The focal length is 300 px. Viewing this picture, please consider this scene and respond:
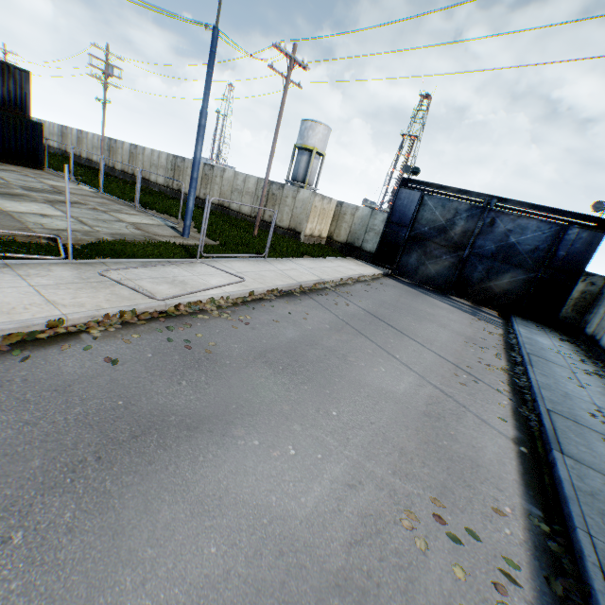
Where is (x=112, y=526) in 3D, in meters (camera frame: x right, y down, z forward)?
(-1.66, 1.96, 2.66)

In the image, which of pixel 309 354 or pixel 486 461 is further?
pixel 309 354

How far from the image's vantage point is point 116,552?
2490 mm

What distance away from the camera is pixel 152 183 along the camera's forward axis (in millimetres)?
28938

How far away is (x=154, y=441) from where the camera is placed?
3557 mm

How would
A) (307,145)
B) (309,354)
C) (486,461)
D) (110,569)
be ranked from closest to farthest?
(110,569)
(486,461)
(309,354)
(307,145)

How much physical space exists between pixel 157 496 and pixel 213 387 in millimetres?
1868

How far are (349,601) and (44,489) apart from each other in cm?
291

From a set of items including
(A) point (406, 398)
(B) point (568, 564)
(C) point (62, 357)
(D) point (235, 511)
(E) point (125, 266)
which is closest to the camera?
(D) point (235, 511)

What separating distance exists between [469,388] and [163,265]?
351 inches

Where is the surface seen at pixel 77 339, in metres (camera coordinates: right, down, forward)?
(-3.69, 0.61, 4.95)

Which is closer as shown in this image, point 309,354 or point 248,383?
point 248,383

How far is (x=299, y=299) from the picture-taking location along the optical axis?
33.4 ft

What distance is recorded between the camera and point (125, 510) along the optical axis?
110 inches

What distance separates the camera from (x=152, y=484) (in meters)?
3.09

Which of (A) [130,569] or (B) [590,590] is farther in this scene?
(B) [590,590]

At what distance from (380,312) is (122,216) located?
12.2 m

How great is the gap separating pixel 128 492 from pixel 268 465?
1490mm

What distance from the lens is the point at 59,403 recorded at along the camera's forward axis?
3701mm

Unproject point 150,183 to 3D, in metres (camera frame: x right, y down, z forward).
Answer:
(-14.59, -11.41, 29.09)

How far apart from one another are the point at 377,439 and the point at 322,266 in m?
12.0

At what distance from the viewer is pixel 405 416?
17.8 feet

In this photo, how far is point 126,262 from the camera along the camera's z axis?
8.39 meters
